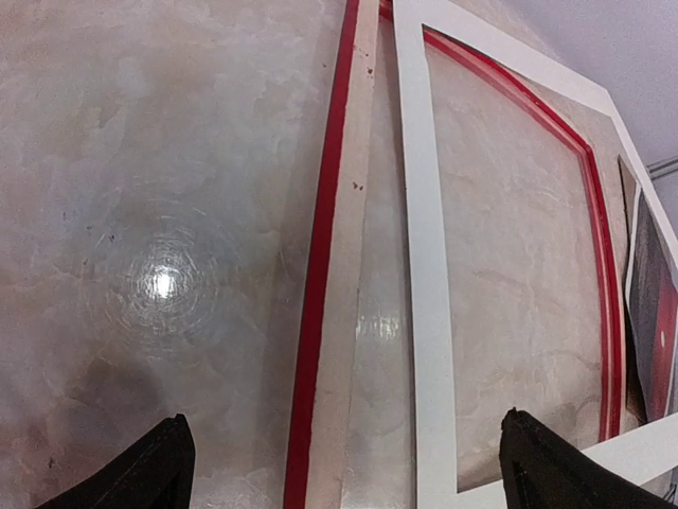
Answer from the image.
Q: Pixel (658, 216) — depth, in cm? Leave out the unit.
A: 58.7
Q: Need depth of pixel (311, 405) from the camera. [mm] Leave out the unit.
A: 131
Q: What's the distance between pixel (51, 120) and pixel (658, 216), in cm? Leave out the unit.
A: 92.3
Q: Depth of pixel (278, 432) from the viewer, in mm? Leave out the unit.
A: 139
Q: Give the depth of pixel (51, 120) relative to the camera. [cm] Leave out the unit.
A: 11.8
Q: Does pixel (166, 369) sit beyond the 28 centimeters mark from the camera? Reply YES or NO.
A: NO
